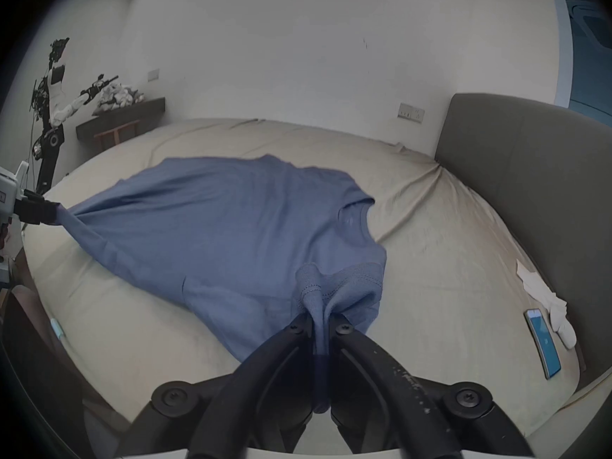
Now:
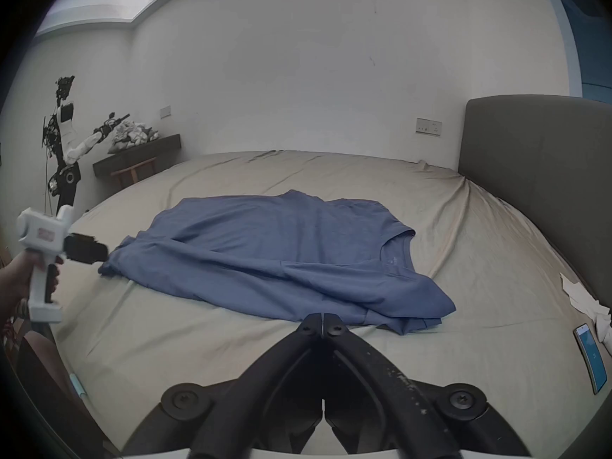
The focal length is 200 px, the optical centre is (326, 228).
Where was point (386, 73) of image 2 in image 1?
[376, 56]
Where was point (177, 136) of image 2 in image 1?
[162, 100]
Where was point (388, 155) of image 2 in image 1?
[368, 135]
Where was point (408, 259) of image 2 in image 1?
[364, 223]
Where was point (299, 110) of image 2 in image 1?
[286, 82]
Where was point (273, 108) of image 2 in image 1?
[261, 78]
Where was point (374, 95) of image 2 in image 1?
[361, 75]
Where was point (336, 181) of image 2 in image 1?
[310, 152]
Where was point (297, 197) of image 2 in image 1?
[271, 161]
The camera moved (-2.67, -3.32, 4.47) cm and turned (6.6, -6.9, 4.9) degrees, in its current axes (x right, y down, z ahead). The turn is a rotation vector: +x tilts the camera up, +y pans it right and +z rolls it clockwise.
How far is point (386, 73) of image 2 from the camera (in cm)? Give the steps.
Same point in image 1: (376, 56)
Lens distortion: too large to triangulate
Estimated depth ≈ 95.4 cm
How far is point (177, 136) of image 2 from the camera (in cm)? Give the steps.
Same point in image 1: (162, 100)
Lens distortion: too large to triangulate
Estimated depth ≈ 133.8 cm
